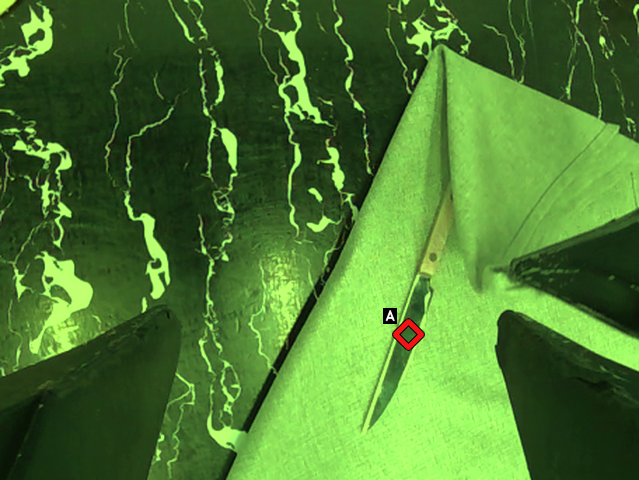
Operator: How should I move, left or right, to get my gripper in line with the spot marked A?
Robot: Right
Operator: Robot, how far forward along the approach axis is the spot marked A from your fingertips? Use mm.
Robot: 125 mm
